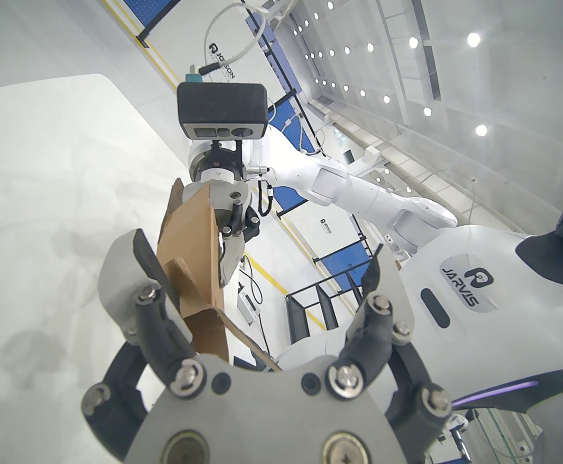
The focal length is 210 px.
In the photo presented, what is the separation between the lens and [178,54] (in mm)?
2281

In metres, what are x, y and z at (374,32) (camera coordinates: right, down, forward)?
(2.080, -3.999, 3.835)

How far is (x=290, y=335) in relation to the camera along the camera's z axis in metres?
2.059

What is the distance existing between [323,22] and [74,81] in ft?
22.303

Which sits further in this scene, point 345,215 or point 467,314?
point 345,215

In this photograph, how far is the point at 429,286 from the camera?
0.347 meters

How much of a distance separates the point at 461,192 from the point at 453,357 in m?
5.255

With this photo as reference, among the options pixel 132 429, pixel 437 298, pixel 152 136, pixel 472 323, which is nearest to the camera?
pixel 132 429

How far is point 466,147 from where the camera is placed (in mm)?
3621

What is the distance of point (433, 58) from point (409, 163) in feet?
7.129

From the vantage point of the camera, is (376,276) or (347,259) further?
(347,259)

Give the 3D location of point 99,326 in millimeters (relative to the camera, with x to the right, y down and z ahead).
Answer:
(-220, 117, 260)

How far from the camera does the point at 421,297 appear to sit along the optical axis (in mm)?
357

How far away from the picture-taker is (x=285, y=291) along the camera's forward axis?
2.442 m

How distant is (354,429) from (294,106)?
3141 mm

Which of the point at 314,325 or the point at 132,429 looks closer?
the point at 132,429

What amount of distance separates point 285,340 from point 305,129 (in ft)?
8.551

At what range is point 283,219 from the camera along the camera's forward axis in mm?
3858

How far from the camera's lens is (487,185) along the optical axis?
137.98 inches

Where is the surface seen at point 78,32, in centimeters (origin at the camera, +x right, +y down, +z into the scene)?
(-138.2, -147.1, 131.5)

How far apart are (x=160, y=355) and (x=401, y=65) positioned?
18.560 feet

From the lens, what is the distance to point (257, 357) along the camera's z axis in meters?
0.900

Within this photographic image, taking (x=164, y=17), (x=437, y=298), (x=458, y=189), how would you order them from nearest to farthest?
(x=437, y=298) → (x=164, y=17) → (x=458, y=189)
